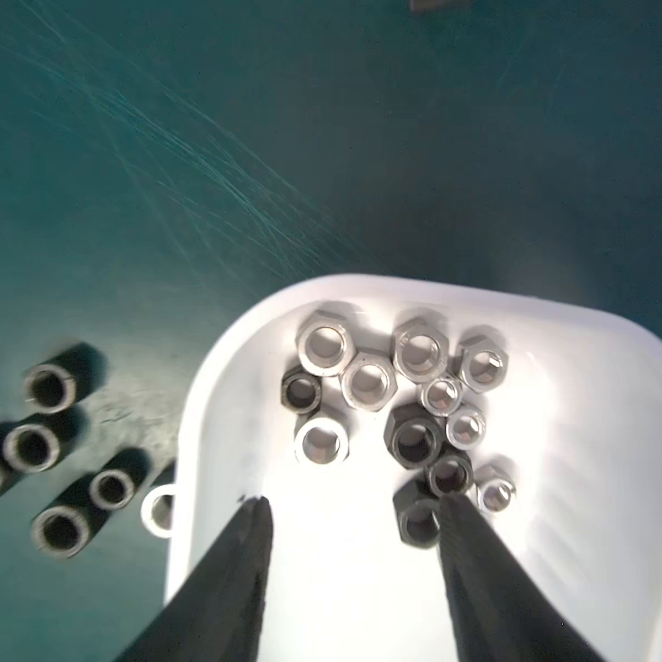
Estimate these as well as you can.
The straight-line distance between the gripper tips and the silver hex nut located at (367, 384) is 7.6 cm.
Looking through the camera, the darker nut located at (415, 439) is about 17.2 cm away.
The axial distance from the jaws to the dark nut located at (301, 387) is 7.2 cm.
For alignment with the darker nut located at (415, 439), the direction of travel is right.
Horizontally, the dark nut located at (301, 387) is offset from the gripper to the left.
